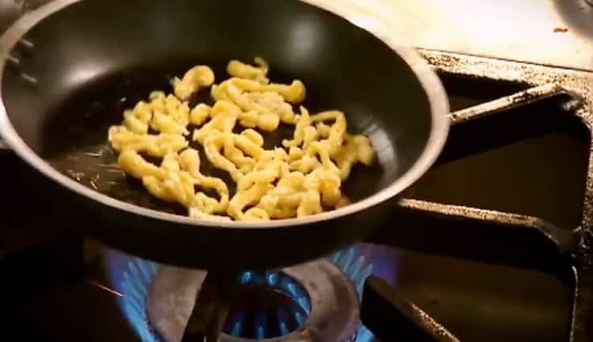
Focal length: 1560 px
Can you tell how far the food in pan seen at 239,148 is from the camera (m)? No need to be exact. 0.89 metres
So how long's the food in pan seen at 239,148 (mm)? 150 millimetres
